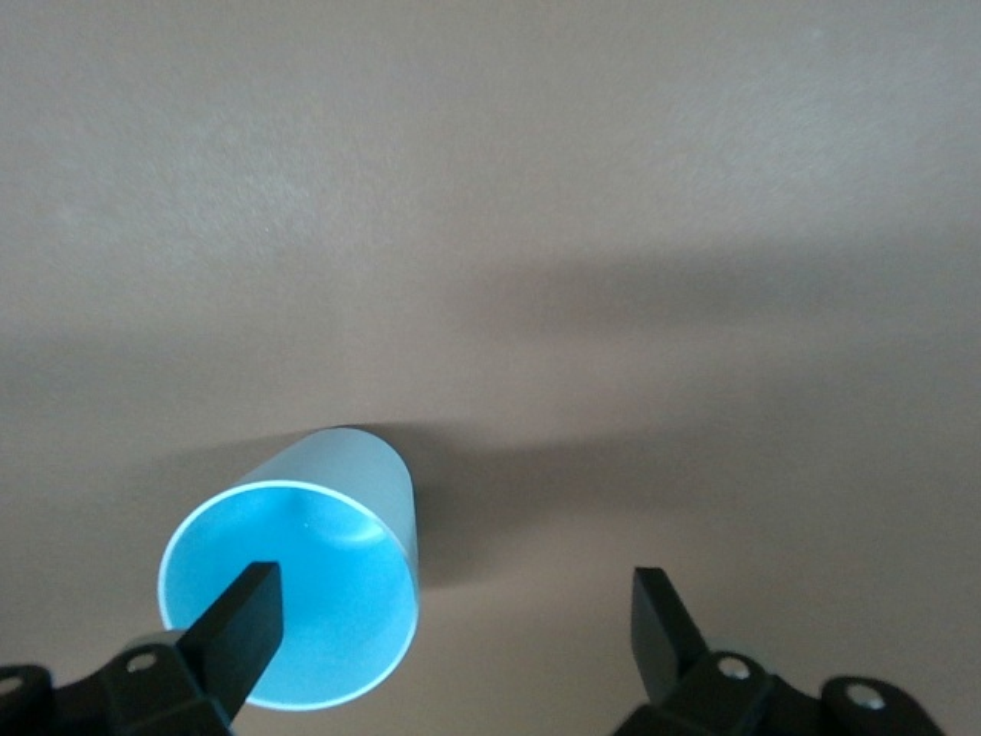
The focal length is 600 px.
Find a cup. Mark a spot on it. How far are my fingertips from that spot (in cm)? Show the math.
Where the fingertips would meet: at (458, 599), depth ≈ 16.4 cm
Cup: at (325, 509), depth ≈ 25.5 cm
Forward = object depth - fingertip depth = 25.5 - 16.4 = 9.1 cm
Right of the fingertips ≈ -6.3 cm
Down from the fingertips ≈ -0.4 cm
Straight-line distance = √(forward² + right² + down²) = √(9.1² + (-6.3)² + (-0.4)²) = 11.1 cm
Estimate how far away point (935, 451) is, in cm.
26.5
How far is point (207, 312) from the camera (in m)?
0.237
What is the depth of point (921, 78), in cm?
22.9
